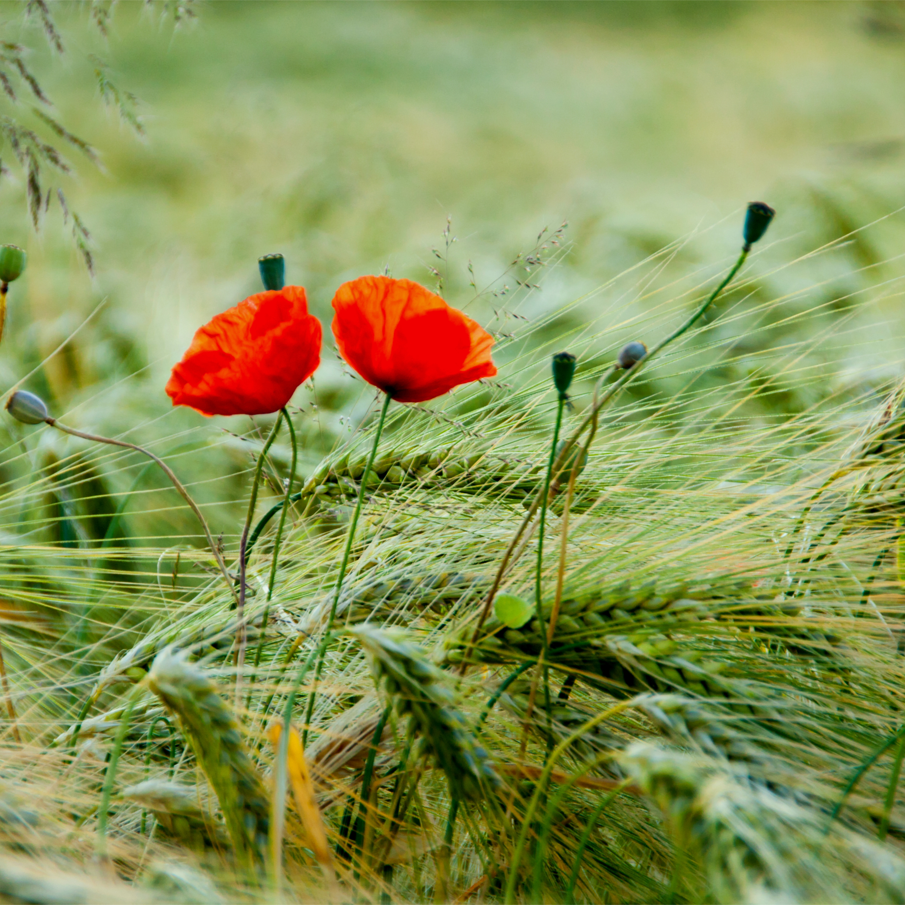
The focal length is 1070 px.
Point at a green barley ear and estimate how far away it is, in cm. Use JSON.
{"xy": [217, 751], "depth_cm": 34.2}
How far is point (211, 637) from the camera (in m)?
0.424
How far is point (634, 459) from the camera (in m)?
0.470
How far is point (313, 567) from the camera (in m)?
0.446
